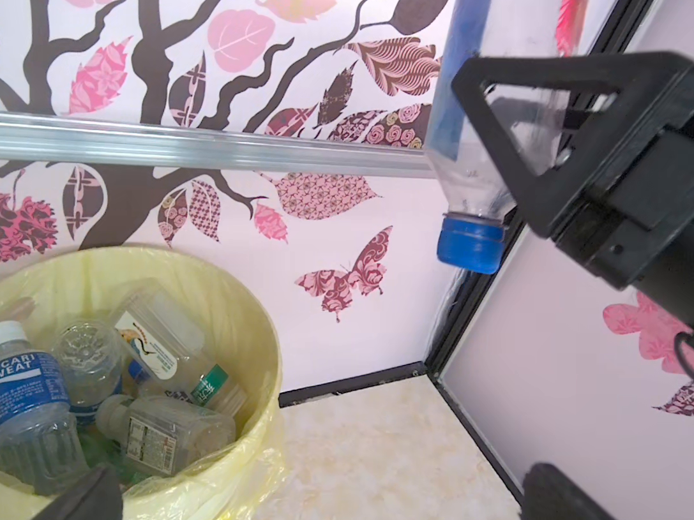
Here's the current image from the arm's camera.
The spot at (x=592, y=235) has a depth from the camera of 161 mm.
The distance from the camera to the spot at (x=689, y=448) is 588 mm.
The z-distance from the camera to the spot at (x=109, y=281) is 448 mm.
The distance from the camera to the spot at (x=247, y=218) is 544 mm.
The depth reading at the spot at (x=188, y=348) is 438 mm.
